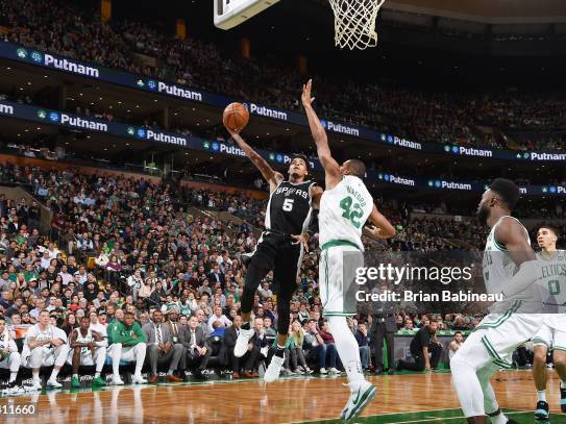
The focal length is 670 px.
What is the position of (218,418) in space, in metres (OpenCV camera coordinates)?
(-0.64, 2.03, 6.56)

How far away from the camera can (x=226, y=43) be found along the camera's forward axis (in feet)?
128

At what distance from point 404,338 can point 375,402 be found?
935 centimetres

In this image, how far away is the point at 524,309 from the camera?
4.55m

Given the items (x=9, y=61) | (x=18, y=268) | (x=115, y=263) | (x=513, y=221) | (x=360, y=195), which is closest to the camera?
(x=513, y=221)

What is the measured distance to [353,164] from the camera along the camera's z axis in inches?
240

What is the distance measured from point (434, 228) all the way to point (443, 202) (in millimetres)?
5713

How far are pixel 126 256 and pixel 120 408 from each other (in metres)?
11.9

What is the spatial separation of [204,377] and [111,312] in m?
2.21

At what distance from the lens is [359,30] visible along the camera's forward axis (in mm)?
13502

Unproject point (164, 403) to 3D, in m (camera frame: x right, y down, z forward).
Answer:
(-1.41, 2.28, 7.94)

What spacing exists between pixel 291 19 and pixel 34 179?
18.0 meters

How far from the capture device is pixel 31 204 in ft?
68.8

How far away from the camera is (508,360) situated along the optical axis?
4451mm

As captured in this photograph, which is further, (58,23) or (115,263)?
(58,23)

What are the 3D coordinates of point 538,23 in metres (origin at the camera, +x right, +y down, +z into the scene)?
(16.11, -11.90, 42.00)

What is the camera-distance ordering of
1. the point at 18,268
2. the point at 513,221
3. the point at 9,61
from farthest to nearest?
1. the point at 9,61
2. the point at 18,268
3. the point at 513,221

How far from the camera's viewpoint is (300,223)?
7.15 meters

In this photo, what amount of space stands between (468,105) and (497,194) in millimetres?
43501

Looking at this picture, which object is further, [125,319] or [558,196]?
[558,196]

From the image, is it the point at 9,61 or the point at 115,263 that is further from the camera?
the point at 9,61

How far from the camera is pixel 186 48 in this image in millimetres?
35302

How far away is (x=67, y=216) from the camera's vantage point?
68.0 ft
